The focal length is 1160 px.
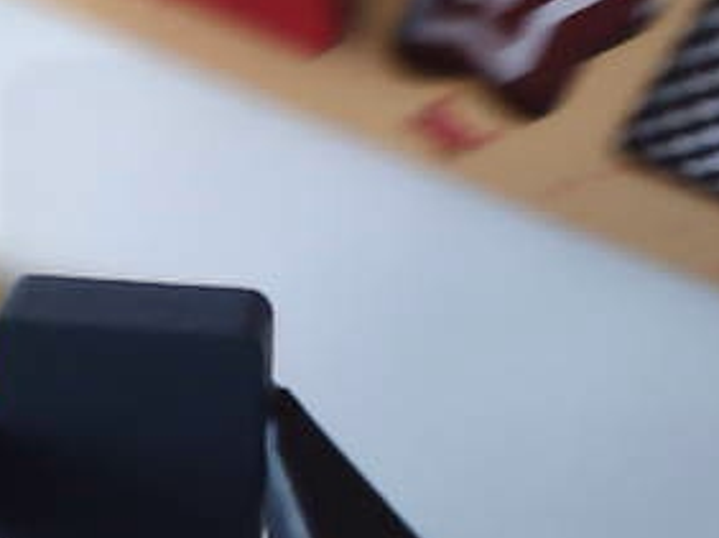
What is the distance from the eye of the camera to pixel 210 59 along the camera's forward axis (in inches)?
6.73

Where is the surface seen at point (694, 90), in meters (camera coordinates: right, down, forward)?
(0.045, -0.025, 0.167)

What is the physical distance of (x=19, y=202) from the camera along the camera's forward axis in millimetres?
185

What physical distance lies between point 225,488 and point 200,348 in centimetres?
1.6

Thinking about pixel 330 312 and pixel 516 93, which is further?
pixel 330 312

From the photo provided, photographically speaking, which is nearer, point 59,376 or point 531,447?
point 59,376

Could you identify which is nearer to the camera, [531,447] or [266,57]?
[266,57]

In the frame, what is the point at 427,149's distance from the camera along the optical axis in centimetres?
17.6

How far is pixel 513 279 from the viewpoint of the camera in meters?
0.190

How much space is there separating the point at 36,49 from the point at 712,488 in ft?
0.425

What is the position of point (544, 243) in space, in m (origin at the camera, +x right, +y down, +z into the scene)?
(0.029, -0.004, 0.189)

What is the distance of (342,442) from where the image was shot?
196mm

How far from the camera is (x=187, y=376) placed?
0.372 ft

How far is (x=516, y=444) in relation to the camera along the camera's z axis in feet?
0.646

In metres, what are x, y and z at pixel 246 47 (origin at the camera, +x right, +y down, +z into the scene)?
(-0.017, -0.033, 0.169)

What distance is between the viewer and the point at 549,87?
0.169 m

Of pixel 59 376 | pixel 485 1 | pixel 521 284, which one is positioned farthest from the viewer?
pixel 521 284

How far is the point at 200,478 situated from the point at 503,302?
85 mm

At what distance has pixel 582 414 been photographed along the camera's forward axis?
0.196 m

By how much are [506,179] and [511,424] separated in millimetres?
43

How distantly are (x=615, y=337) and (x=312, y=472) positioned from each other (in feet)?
0.338

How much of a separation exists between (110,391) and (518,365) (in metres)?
0.094

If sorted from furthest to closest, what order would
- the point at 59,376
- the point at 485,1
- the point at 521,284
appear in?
1. the point at 521,284
2. the point at 485,1
3. the point at 59,376
